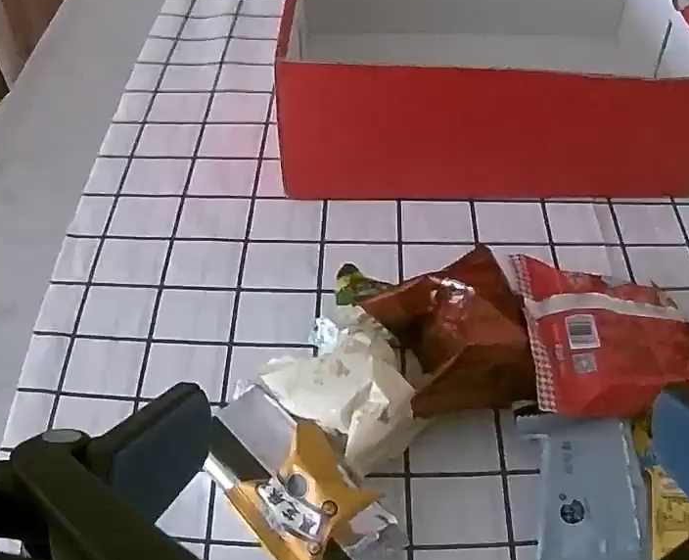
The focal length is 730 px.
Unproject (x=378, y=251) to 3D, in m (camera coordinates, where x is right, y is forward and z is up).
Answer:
(0.020, 0.444, 0.017)

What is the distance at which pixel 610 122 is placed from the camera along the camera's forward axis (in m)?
0.41

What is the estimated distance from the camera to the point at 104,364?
0.39 meters

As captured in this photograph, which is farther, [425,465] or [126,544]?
[425,465]

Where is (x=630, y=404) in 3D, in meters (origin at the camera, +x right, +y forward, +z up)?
(0.133, 0.324, -0.061)

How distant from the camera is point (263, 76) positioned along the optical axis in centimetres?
56.2

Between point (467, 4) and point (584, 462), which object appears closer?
point (584, 462)

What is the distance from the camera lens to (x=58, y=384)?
1.264ft

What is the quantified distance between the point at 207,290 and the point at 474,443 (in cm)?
17.7

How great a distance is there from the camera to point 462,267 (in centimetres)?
36.9

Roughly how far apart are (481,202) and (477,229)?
0.03 m

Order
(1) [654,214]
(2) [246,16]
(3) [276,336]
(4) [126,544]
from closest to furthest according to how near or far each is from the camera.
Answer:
1. (4) [126,544]
2. (3) [276,336]
3. (1) [654,214]
4. (2) [246,16]

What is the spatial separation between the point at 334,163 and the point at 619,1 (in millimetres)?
310

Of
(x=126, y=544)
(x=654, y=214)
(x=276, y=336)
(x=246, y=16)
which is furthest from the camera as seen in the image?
(x=246, y=16)

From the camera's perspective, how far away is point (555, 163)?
44.0cm

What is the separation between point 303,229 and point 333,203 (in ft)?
0.09

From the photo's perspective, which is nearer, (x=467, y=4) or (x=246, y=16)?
(x=467, y=4)

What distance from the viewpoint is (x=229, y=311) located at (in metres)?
0.42

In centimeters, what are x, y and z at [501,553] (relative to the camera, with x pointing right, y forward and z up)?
(7.0, 32.1, -12.9)

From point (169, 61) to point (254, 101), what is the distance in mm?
98

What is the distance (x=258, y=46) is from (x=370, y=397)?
1.209 ft

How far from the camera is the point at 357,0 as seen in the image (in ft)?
1.87

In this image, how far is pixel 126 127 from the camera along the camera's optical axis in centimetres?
52.4
